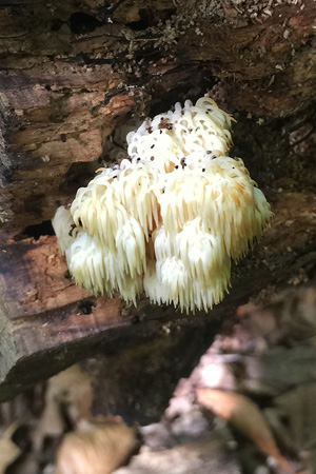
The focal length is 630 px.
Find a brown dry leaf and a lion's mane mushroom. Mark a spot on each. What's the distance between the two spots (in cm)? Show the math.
Brown dry leaf: at (65, 398), depth ≈ 55.9 cm
Lion's mane mushroom: at (166, 213), depth ≈ 36.1 cm
Offset in the image plane ≈ 17.9 cm
Depth offset = 55.9 - 36.1 = 19.8 cm
Total distance = sqrt(offset in the image plane^2 + depth offset^2) = sqrt(17.9^2 + 19.8^2) = 26.7 cm
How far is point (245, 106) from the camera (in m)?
0.420
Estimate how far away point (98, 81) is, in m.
0.383
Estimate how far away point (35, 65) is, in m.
0.370
